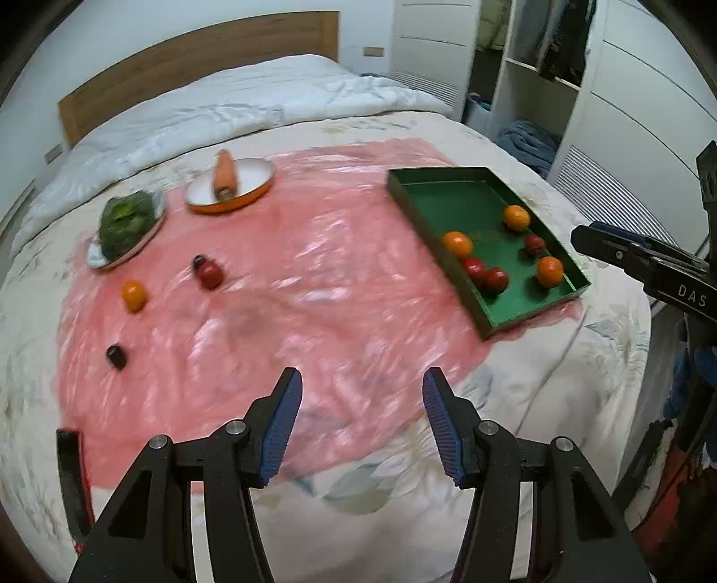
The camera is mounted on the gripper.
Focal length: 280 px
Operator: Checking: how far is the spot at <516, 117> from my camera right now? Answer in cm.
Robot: 120.6 cm
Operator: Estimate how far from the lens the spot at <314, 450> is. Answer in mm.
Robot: 204 mm
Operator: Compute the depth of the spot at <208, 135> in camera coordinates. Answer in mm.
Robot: 570 mm
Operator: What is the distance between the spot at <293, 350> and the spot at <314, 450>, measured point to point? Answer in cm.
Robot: 9.6 cm
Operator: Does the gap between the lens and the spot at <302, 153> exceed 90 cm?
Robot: no
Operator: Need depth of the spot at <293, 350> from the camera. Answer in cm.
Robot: 25.5 cm
